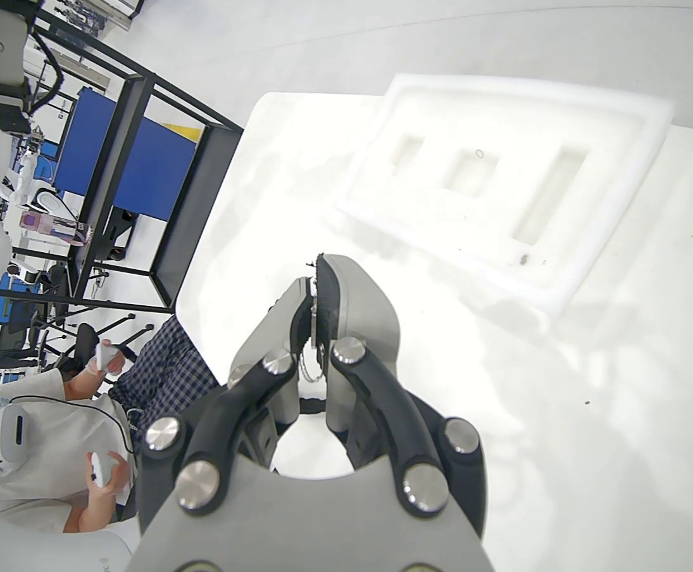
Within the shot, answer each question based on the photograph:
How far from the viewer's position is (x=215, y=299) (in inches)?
25.70

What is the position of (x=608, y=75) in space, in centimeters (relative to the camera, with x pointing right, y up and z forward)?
(72.0, 57.3, 78.2)

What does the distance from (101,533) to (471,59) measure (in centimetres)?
152.6

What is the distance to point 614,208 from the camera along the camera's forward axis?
253 millimetres

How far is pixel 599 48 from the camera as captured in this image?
0.802 meters

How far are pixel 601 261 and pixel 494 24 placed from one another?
3.828 feet

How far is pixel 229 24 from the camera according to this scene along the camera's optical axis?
7.348 feet

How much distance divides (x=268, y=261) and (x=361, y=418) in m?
0.518

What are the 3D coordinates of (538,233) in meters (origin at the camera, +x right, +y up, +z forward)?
(0.182, 0.050, 0.291)

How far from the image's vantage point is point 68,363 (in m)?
1.804

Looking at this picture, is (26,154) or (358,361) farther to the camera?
(26,154)

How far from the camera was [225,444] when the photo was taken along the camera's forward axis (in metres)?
0.064

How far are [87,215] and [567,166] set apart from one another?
1.452 meters

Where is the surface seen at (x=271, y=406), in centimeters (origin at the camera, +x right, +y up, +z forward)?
(-2.0, -3.2, 8.0)

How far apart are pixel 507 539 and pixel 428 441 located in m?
0.340

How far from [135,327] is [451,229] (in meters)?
2.630

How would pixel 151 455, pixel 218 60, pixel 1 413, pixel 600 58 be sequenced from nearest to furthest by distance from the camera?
pixel 151 455 < pixel 1 413 < pixel 600 58 < pixel 218 60

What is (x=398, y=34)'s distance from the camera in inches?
48.32

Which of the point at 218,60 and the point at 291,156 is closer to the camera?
the point at 291,156

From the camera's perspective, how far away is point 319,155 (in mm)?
529

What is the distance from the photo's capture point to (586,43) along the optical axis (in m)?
0.820

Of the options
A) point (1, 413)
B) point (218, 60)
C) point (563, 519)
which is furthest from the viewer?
point (218, 60)

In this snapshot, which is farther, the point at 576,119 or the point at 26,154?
the point at 26,154
